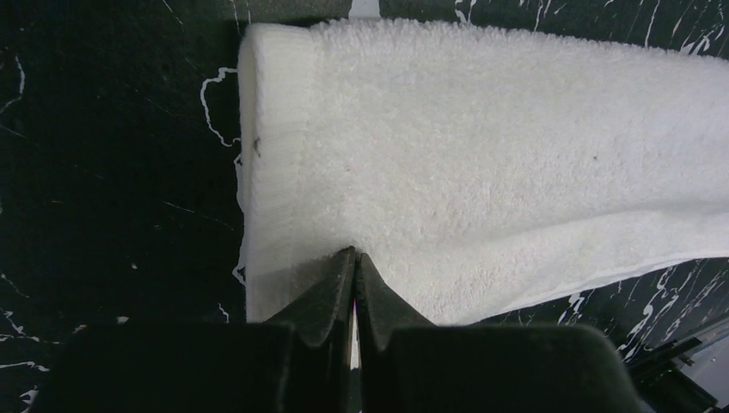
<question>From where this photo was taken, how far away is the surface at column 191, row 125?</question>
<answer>10.0 cm</answer>
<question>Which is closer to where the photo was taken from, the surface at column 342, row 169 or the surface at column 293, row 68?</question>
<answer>The surface at column 293, row 68</answer>
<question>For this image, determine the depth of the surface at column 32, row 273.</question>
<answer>10.1 cm</answer>
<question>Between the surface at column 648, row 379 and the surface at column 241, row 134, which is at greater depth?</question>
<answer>The surface at column 648, row 379</answer>
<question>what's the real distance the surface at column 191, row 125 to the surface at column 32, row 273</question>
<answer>6.1 cm</answer>
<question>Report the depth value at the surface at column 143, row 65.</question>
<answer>8.9 cm</answer>
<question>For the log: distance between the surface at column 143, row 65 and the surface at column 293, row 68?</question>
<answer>3.6 cm</answer>
